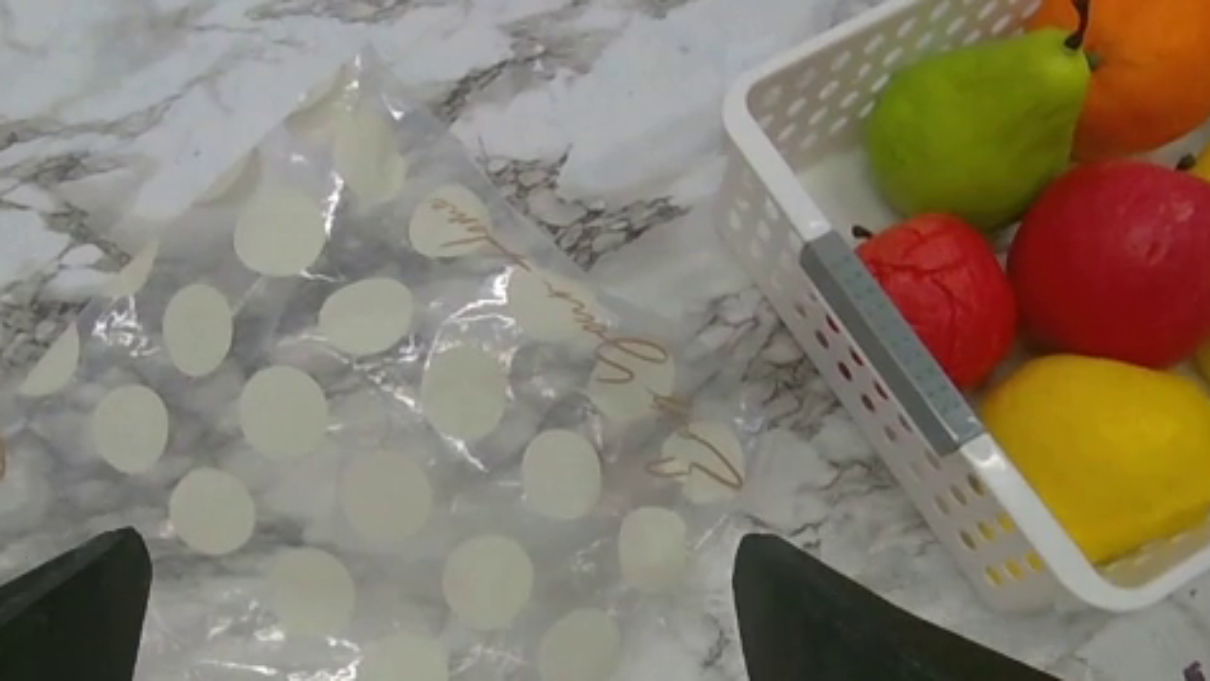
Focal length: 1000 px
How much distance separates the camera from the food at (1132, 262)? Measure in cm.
Approx. 32.6 cm.
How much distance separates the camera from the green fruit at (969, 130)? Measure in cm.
Approx. 35.2 cm.
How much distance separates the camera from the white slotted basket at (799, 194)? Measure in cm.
Approx. 32.6 cm.
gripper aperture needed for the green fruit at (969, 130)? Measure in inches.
Approx. 3.1 in.
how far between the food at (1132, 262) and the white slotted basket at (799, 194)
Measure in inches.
Approx. 4.4 in.
